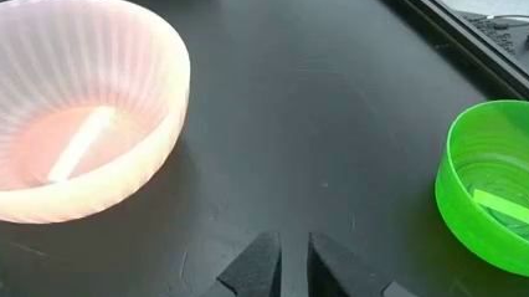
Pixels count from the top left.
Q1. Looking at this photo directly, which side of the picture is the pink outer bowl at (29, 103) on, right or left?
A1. left

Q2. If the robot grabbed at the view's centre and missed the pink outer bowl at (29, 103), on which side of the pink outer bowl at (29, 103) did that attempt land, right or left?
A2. right

